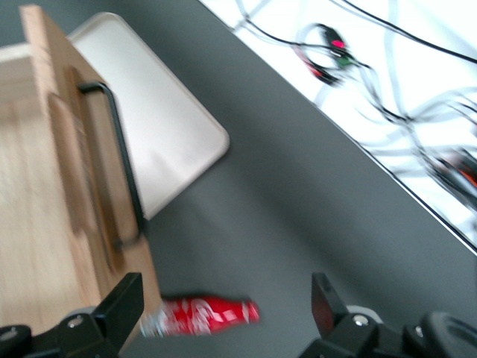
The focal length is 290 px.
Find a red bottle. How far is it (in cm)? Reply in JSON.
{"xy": [205, 314], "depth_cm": 47.0}
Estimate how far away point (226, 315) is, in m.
0.47
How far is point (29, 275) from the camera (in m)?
0.28
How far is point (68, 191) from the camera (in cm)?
21.0
